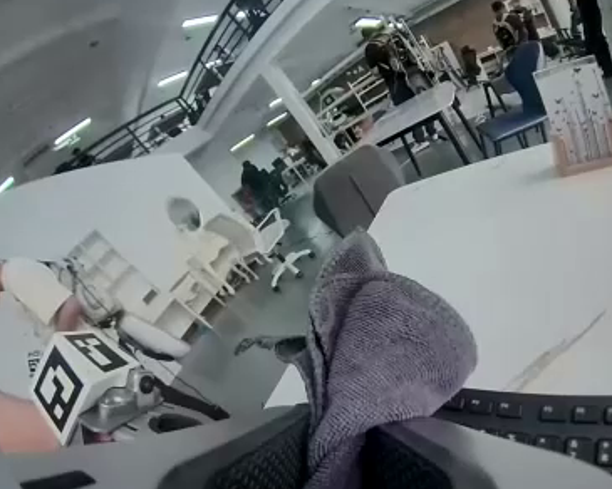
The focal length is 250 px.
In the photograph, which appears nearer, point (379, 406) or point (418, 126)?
point (379, 406)

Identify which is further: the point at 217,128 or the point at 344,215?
the point at 217,128

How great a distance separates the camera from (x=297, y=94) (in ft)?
13.44

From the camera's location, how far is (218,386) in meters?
1.90

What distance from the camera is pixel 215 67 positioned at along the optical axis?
4.52 meters

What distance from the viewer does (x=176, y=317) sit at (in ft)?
10.35

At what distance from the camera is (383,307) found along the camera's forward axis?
95mm

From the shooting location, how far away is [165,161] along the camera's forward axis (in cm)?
364.2

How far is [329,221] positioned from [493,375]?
42.02 inches

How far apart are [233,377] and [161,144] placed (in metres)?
5.06

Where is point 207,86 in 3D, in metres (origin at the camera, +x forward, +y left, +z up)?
(4.858, 2.091, 3.331)

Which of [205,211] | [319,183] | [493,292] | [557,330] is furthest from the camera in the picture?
[205,211]

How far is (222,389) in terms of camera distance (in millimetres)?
1823

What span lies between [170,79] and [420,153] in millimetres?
5369

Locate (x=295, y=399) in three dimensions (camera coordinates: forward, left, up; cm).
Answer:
(27.3, 1.6, -18.7)

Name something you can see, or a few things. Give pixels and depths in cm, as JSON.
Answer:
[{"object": "cloth", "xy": [369, 330], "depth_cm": 9.2}]

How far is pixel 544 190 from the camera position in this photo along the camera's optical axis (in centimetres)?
25.7
